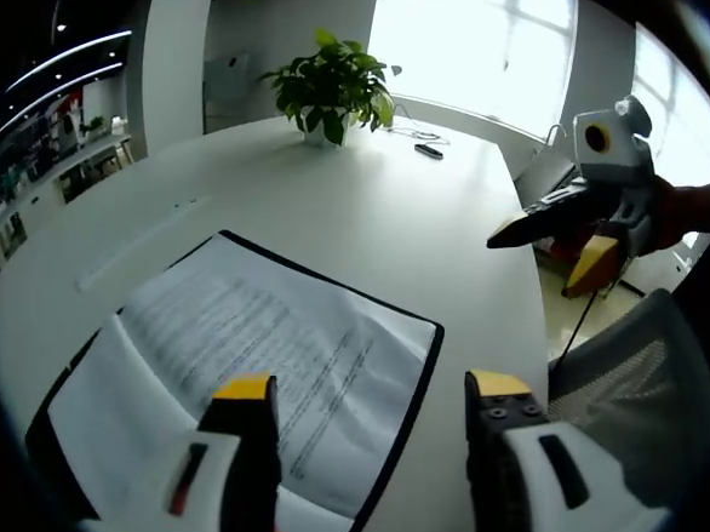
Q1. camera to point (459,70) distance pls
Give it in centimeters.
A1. 154.9 centimeters.

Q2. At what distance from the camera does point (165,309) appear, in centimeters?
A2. 20.6 centimeters.

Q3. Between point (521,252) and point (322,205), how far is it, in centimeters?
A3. 35.0 centimeters.

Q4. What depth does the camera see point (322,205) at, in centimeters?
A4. 41.5 centimeters.

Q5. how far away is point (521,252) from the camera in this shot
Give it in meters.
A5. 0.370 meters.

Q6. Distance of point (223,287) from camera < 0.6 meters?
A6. Yes.

